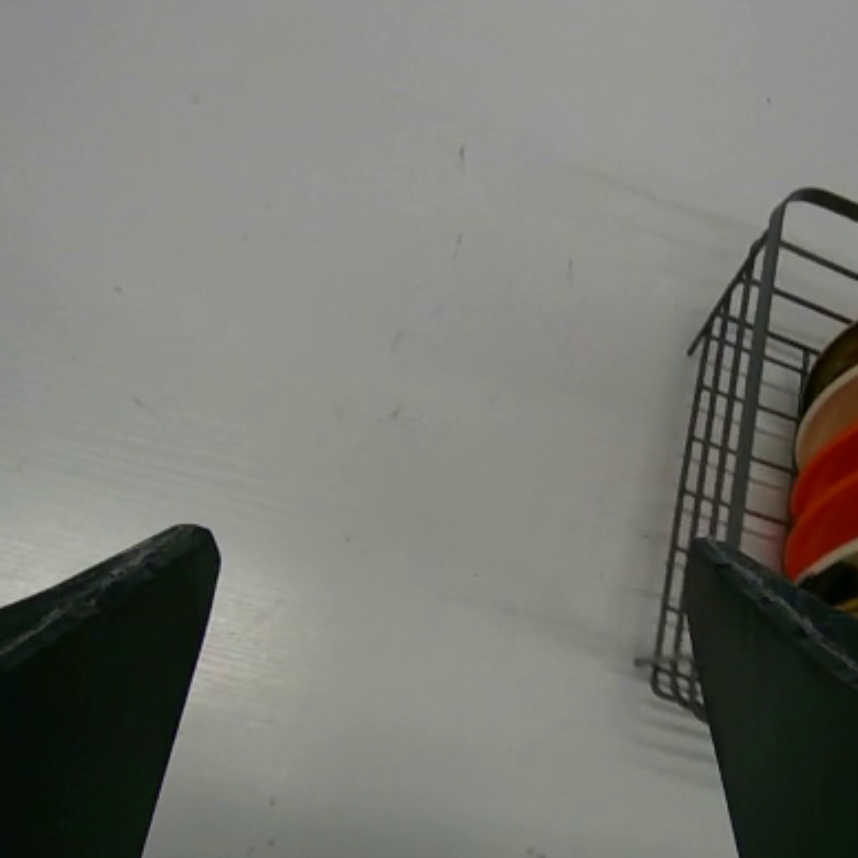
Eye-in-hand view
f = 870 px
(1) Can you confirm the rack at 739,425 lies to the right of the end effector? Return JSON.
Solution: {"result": true}
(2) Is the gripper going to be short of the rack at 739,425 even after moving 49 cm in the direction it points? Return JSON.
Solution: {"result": false}
